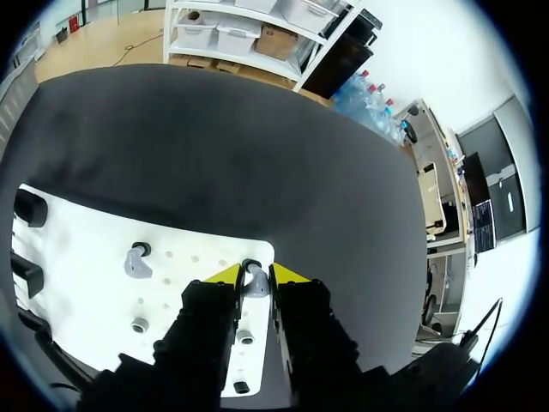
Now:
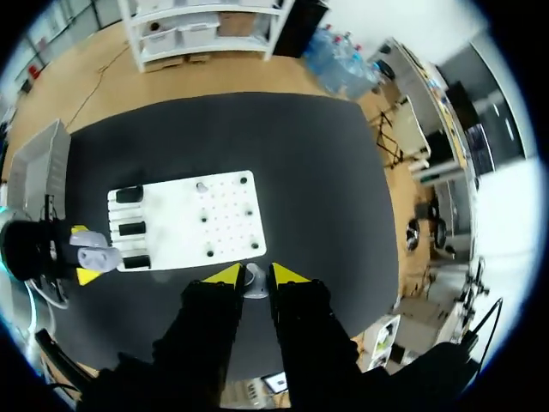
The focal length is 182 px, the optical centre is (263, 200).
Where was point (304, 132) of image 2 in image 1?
[365, 184]
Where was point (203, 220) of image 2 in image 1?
[134, 326]
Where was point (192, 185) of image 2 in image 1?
[127, 240]
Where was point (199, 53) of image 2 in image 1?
[229, 62]
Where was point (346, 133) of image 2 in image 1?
[406, 198]
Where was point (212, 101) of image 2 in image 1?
[227, 81]
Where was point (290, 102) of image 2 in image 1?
[349, 129]
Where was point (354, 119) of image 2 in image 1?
[411, 180]
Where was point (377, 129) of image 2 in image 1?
hidden
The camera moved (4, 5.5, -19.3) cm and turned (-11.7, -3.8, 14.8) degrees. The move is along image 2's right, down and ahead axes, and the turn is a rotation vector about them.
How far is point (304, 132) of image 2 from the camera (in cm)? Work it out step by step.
Same point in image 1: (365, 184)
Lens distortion: too large to triangulate
Depth ~ 38.4 cm
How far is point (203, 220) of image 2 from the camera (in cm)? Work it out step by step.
Same point in image 1: (134, 326)
Lens distortion: too large to triangulate
Depth ~ 29.4 cm
